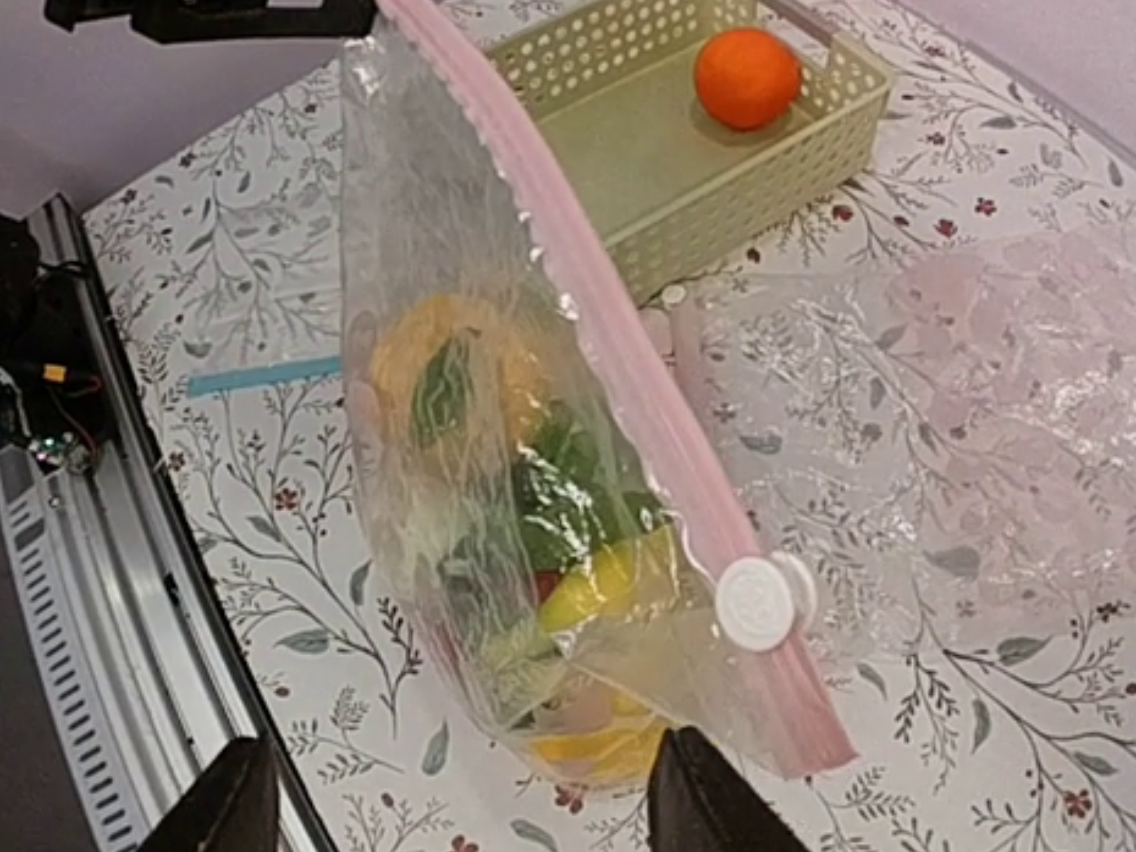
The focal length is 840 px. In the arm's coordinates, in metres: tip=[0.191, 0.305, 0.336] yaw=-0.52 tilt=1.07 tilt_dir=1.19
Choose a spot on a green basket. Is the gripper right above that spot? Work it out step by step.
Green basket: at (712, 201)
Going straight down, the gripper lands at: (626, 827)
Gap right in the picture: about 0.091 m
Gap up in the picture: about 0.322 m
Picture right, in the arm's axes = (cos(yaw), sin(yaw)) = (cos(-0.52), sin(-0.52)) = (0.868, -0.497)
Picture up, in the arm's axes = (-sin(yaw), cos(yaw)) = (0.497, 0.868)
Move = gap right * picture right + gap up * picture up = 0.091 * (0.868, -0.497) + 0.322 * (0.497, 0.868) = (0.239, 0.234) m
New position = tip + move = (0.191, 0.305) + (0.239, 0.234) = (0.430, 0.539) m
Distance to move = sqrt(0.239^2 + 0.234^2) = 0.334 m
Lined up (within 0.02 m)? 0.334 >= 0.02, so no
